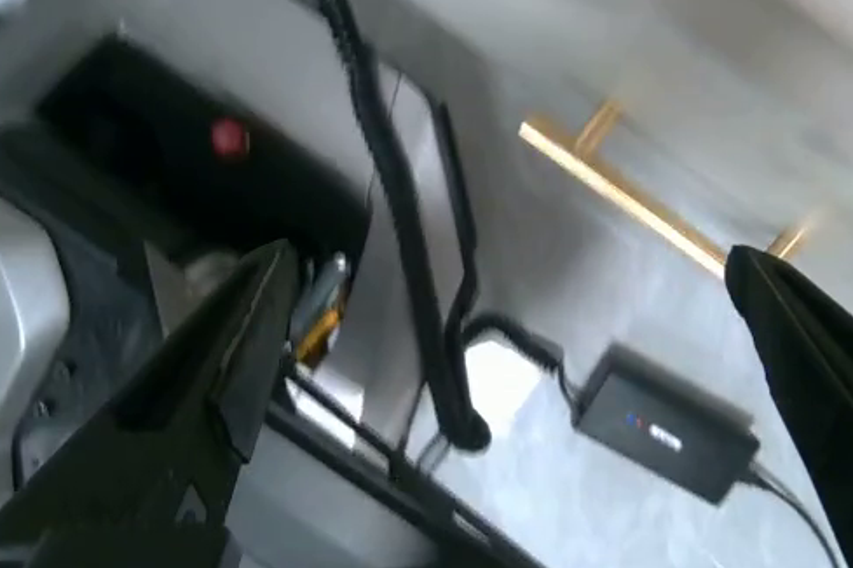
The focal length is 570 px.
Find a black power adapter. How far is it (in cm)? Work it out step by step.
Position in the image: (648, 415)
Opposite edges: (588, 383), (748, 468)
Apparent span = sqrt((748 - 588)^2 + (468 - 383)^2) = 181 px
Actual span ≈ 22.8 cm
Distance = focal length * actual span / apparent span = 570 * 22.8 / 181 = 71.8 cm
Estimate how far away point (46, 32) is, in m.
0.489
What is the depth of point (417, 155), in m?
0.480
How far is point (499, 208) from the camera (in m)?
0.733
